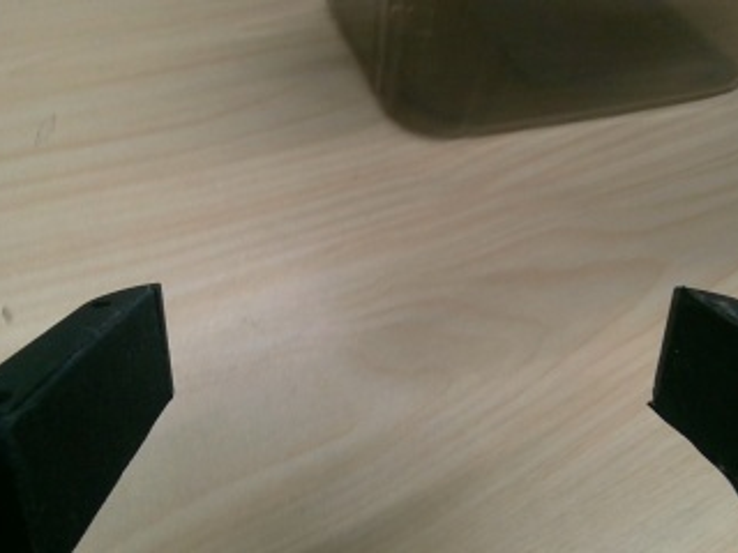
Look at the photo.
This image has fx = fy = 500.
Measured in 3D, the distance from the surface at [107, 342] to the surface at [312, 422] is 8.0 cm.
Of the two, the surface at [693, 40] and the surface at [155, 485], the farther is the surface at [693, 40].
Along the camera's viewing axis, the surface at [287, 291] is 16.3 cm out.
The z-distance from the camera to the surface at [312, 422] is 14.2 cm.
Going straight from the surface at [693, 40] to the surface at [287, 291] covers 18.8 cm.
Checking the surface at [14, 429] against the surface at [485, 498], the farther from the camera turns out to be the surface at [485, 498].
